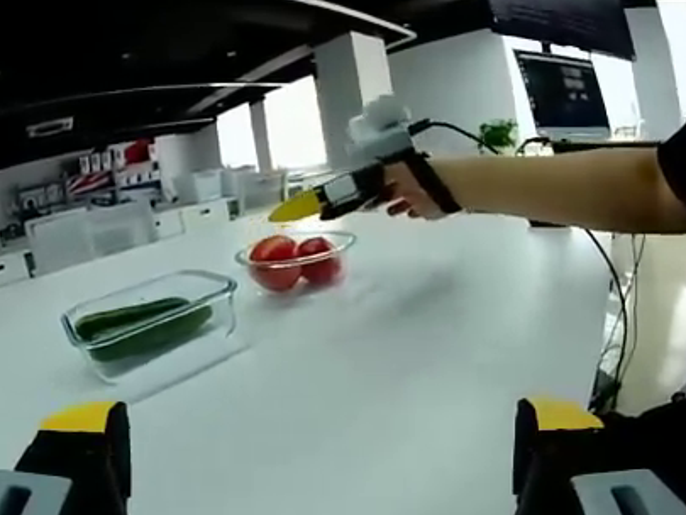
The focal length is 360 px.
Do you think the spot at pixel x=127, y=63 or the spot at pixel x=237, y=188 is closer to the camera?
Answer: The spot at pixel x=237, y=188.
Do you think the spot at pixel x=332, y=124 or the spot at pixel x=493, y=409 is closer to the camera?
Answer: The spot at pixel x=493, y=409.
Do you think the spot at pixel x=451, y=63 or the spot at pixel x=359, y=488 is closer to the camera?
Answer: The spot at pixel x=359, y=488.
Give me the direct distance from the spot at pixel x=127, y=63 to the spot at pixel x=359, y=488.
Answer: 5.06 meters.
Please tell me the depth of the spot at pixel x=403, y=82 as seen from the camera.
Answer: 4.87 meters.
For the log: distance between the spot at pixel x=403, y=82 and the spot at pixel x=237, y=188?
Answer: 3.44 meters.
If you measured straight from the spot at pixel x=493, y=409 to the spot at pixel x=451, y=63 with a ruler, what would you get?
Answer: 5.15 meters.
